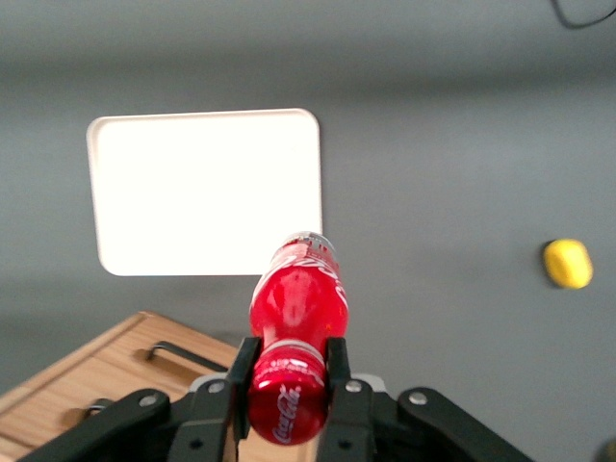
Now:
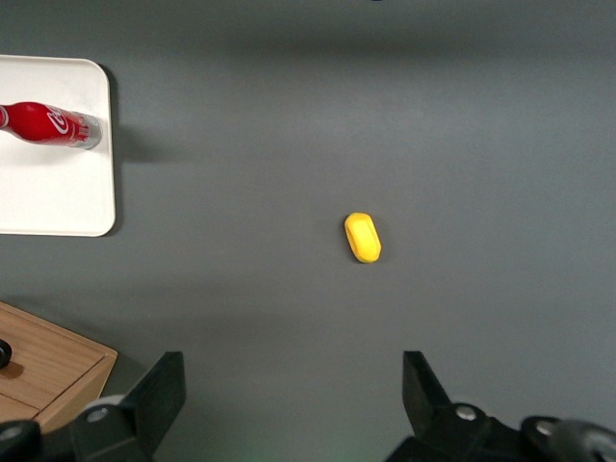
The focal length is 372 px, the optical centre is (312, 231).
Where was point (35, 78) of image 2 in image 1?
[248, 130]
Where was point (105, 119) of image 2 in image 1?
[312, 163]
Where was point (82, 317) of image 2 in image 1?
hidden
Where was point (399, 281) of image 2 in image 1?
[601, 305]
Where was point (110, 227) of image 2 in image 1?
hidden
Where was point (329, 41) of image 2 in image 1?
[530, 73]
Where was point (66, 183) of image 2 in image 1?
[274, 225]
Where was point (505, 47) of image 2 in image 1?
out of view
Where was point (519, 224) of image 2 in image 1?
out of view
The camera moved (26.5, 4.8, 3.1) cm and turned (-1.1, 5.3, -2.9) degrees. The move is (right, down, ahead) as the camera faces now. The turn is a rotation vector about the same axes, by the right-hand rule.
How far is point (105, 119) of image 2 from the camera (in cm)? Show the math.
Same point in image 1: (312, 163)
Lens distortion: small
With the camera's turn undone = (312, 163) rotated by (1.1, -5.3, 2.9) degrees = (281, 155)
Shift in x = 281 − 105 = 176 px
Pixels from centre = 281 − 312 = -31 px
Depth = (focal length × move right − pixels from centre × move ahead) / shift = (372 × 26.5 − (-31) × 3.1) / 176 = (9858 − (-96.1)) / 176 = 9954.1 / 176 = 56.6 cm
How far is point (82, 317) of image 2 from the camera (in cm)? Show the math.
Same point in image 1: hidden, so can't triangulate
Estimated depth ≈ 61.1 cm
